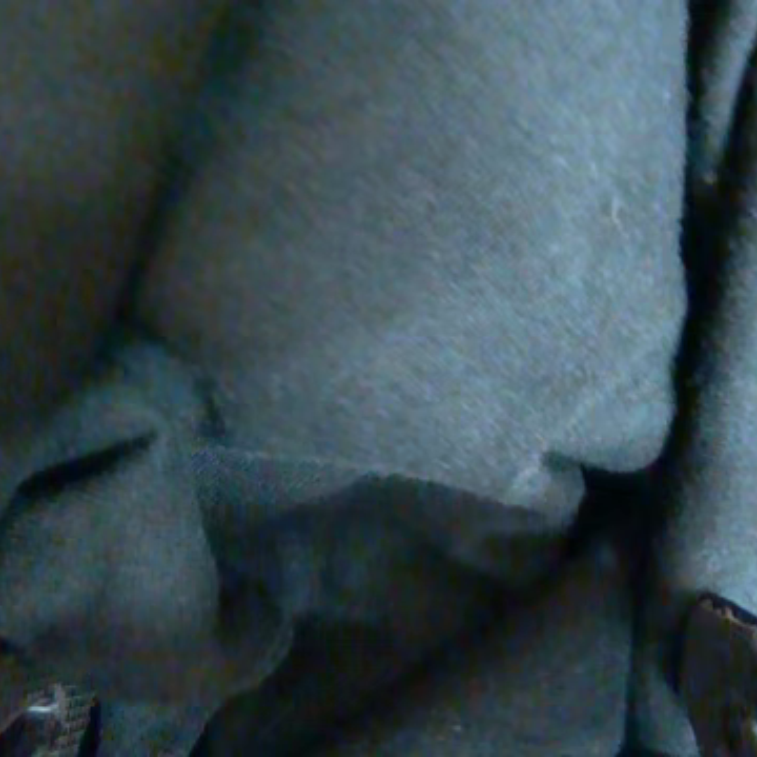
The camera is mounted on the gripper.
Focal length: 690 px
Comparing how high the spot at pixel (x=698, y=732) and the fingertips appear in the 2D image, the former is lower.
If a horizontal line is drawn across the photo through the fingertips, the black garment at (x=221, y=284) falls above it.
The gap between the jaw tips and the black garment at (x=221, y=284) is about 5 centimetres.
